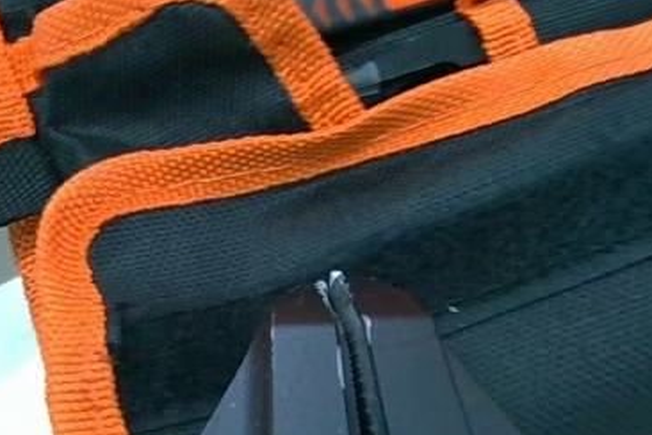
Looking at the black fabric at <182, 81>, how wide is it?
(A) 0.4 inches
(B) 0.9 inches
(B) 0.9 inches
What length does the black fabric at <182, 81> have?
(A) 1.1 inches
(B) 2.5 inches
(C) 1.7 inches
(C) 1.7 inches
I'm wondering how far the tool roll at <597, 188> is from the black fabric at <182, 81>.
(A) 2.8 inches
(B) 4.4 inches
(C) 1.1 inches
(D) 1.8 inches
(A) 2.8 inches
